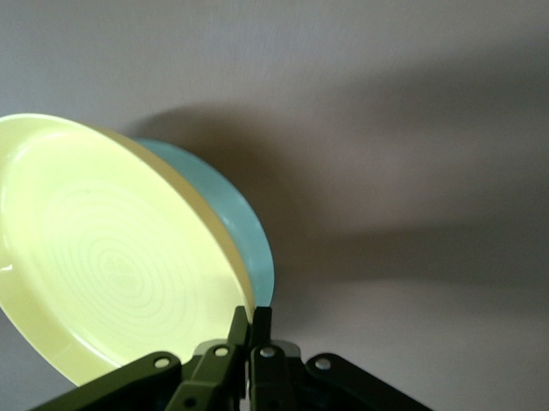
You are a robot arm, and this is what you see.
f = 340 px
please estimate depth for the spot at 497,357
Tell me briefly.
Answer: 211mm or so.
How much distance separates the camera from the spot at 215,330? Tell me briefly.
Answer: The spot at 215,330 sits about 176mm away.
Compute the depth of the spot at 366,209 in camera coordinates. Tell me briefly.
Answer: About 198mm.
